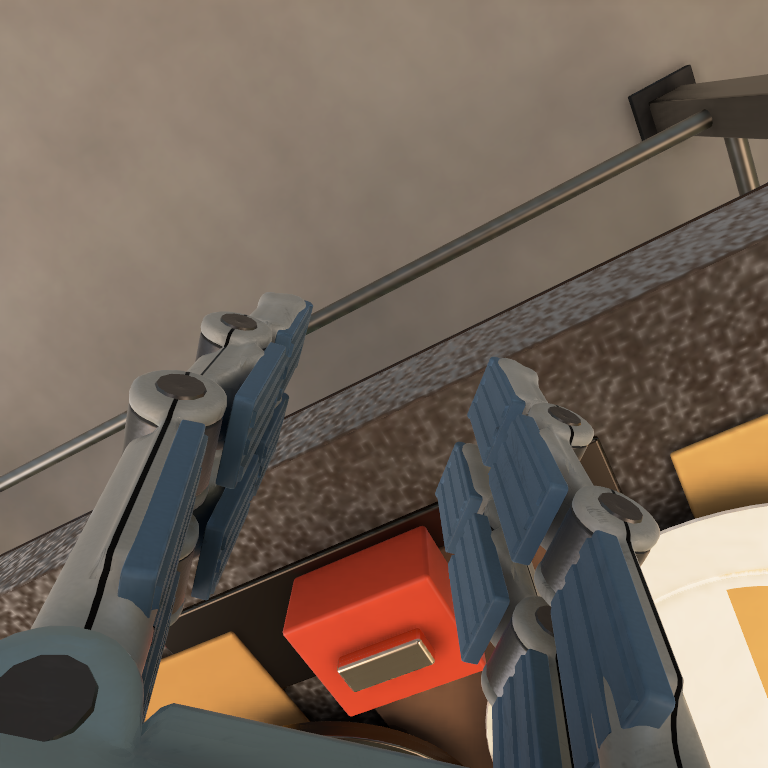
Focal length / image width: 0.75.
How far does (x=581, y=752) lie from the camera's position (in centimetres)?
7.4

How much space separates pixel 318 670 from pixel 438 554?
0.239 feet

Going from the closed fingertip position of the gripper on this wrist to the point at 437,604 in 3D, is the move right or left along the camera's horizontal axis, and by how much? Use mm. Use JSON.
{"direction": "right", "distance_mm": 24}

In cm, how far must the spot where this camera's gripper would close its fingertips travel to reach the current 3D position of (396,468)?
11.2

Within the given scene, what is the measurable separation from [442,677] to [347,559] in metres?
0.066

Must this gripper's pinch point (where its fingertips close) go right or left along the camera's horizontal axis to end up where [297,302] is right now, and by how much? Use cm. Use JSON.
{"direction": "left", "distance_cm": 2.0}

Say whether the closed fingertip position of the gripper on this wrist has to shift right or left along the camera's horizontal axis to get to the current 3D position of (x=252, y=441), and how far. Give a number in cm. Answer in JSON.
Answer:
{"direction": "left", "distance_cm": 2.2}

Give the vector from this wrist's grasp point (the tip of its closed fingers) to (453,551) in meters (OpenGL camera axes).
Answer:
(0.020, -0.030, -0.005)

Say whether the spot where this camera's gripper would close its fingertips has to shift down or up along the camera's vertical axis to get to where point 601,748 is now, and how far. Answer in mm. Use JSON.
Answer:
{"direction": "down", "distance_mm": 30}

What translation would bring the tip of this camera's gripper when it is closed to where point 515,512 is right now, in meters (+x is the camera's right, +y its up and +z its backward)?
(0.028, -0.012, 0.033)

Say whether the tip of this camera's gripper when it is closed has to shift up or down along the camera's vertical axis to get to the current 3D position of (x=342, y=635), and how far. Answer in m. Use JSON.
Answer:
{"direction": "down", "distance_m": 0.093}

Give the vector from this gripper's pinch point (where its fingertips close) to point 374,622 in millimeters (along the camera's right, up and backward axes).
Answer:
(-2, -86, -96)

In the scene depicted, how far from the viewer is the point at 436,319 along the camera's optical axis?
1.021 metres

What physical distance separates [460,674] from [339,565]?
7.1cm

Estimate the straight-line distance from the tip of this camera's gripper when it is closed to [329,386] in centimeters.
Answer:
93.5

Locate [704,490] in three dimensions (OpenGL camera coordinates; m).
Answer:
(0.140, -0.046, -0.254)

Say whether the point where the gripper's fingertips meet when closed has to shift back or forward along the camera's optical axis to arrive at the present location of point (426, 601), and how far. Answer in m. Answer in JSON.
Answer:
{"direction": "forward", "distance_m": 0.091}

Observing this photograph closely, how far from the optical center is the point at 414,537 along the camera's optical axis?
0.258m

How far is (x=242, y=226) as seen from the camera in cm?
96.1

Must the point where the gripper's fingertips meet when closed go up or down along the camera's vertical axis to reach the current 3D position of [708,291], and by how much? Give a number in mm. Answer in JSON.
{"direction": "up", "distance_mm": 49}
